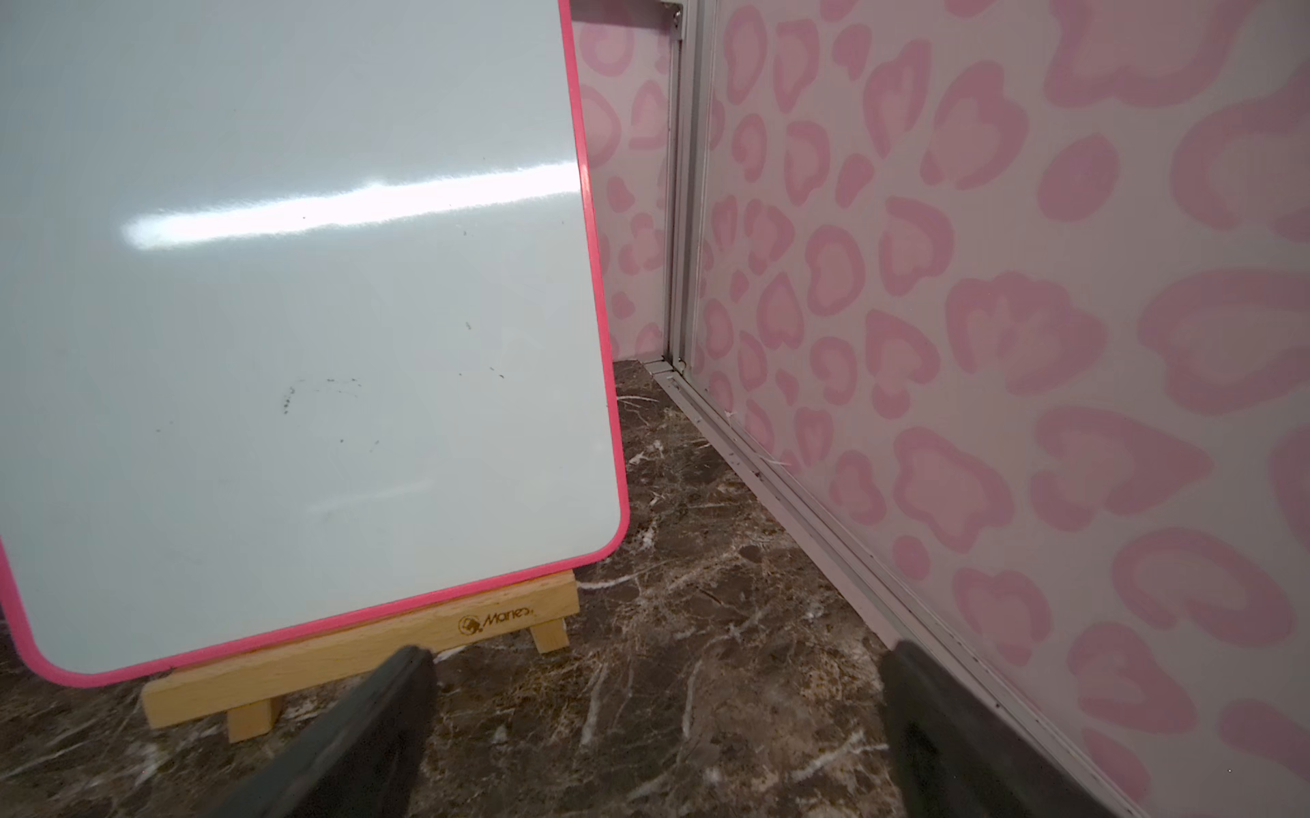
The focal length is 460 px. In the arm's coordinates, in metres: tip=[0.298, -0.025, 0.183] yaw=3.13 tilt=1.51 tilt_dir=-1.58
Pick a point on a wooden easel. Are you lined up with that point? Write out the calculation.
Wooden easel: pixel (243, 686)
Going straight down, the gripper lands: below the picture
Error right in the picture ≈ -0.191 m
Error up in the picture ≈ 0.064 m
Picture right, in the arm's axes = (cos(yaw), sin(yaw)) = (cos(3.13), sin(3.13)) = (-1.000, 0.012)
Picture up, in the arm's axes = (-sin(yaw), cos(yaw)) = (-0.012, -1.000)
Move = error right × picture right + error up × picture up = -0.191 × (-1.000, 0.012) + 0.064 × (-0.012, -1.000) = (0.190, -0.066) m
New position = tip + move = (0.298, -0.025) + (0.190, -0.066) = (0.488, -0.091) m
Length of the move = √(0.190² + (-0.066)²) = 0.201 m
Lined up (within 0.02 m)? 0.201 ≥ 0.02, so no
